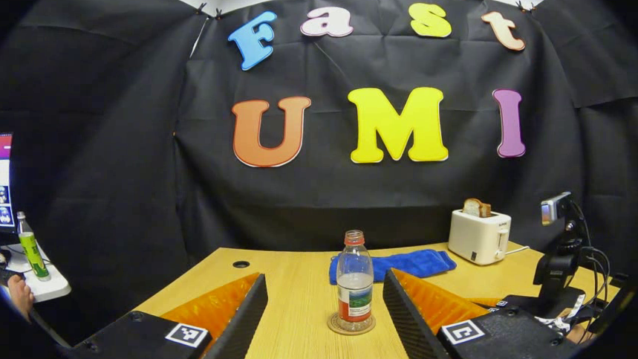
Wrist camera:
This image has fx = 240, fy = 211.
### farther from camera: the round coaster at x=351, y=326 than the spot at x=432, y=60? (Y/N)
N

### Distance of the spot at x=396, y=162 from the lens? Roughly is fine.
0.72m

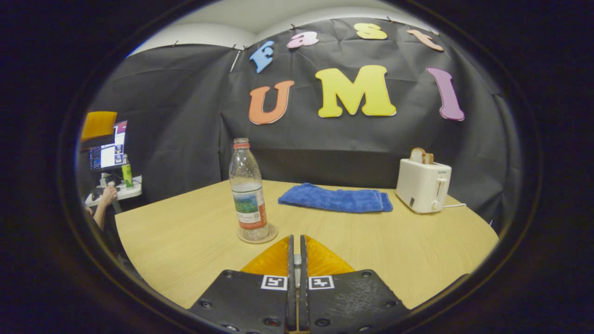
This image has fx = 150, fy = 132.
### farther from camera: the blue towel at x=335, y=198 than the white toaster at x=423, y=185? (Y/N)
Y

### Distance of the spot at x=174, y=124 from the lens? Roughly is fine.
0.81m

